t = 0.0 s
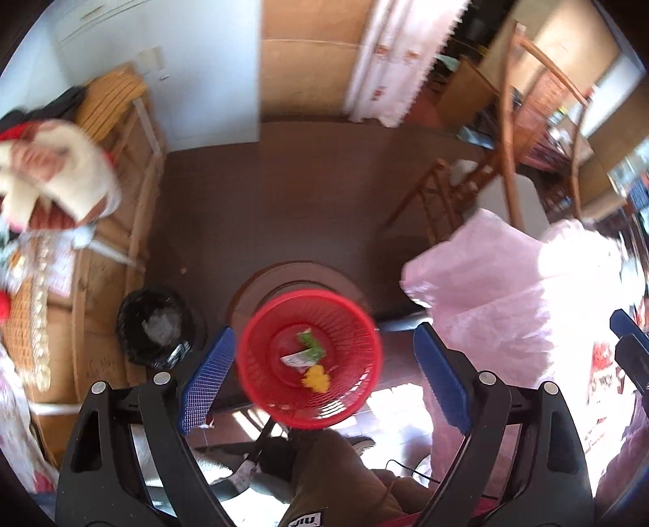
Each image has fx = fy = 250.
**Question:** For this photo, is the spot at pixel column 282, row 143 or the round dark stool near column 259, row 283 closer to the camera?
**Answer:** The round dark stool near column 259, row 283 is in front.

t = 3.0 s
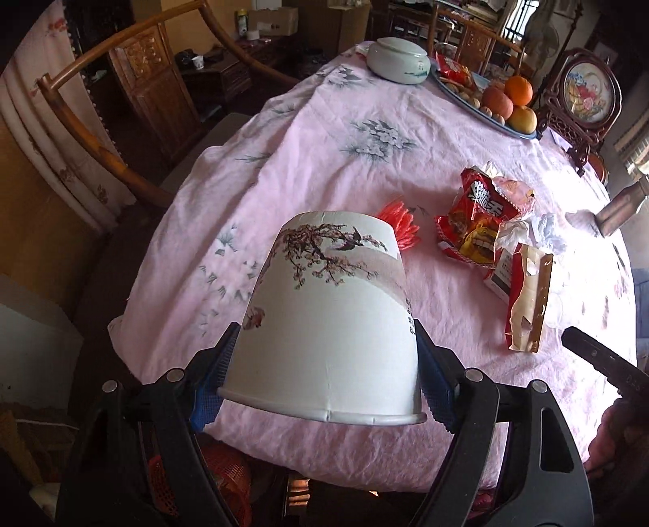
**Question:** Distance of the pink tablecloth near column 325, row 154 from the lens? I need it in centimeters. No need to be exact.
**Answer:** It's 28 cm away.

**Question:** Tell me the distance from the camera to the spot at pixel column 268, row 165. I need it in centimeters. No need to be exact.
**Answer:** Somewhere near 24 cm.

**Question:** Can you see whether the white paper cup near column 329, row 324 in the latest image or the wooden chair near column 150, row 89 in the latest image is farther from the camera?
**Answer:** The wooden chair is deeper.

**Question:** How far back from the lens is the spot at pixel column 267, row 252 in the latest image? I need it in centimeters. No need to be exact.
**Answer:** Roughly 22 cm from the viewpoint.

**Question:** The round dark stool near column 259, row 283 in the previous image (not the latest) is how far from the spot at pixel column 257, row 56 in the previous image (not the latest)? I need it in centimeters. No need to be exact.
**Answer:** About 86 cm apart.

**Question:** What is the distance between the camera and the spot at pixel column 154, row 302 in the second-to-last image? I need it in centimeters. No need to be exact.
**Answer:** Somewhere near 67 cm.

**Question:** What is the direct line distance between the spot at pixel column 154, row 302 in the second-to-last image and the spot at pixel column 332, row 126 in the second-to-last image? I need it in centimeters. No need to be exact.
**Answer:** Somewhere around 130 cm.

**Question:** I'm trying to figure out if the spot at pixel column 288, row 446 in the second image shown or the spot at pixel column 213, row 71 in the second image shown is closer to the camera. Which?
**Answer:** Going with the spot at pixel column 288, row 446 in the second image shown.

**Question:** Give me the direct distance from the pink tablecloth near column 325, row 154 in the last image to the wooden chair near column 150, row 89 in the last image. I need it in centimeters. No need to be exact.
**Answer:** Roughly 59 cm.

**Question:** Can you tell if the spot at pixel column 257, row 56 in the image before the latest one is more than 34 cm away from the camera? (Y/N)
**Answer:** Y

